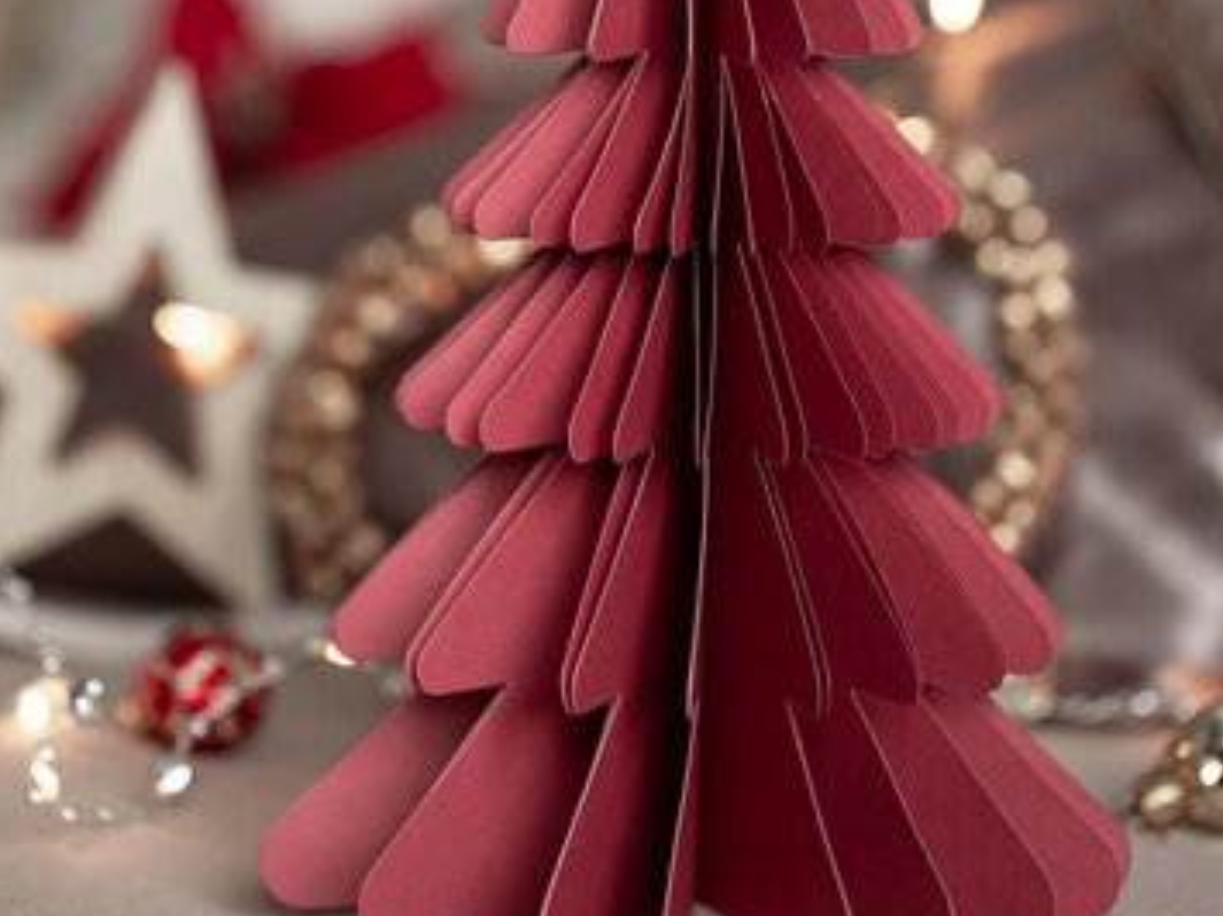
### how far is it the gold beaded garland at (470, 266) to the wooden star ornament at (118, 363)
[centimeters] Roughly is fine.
8 cm

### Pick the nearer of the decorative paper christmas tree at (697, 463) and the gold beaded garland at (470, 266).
the decorative paper christmas tree

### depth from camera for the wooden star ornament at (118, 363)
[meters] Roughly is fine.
0.76 m

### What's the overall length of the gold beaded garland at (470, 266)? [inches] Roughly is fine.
6 in

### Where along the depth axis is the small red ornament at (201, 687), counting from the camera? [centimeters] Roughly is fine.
68 cm

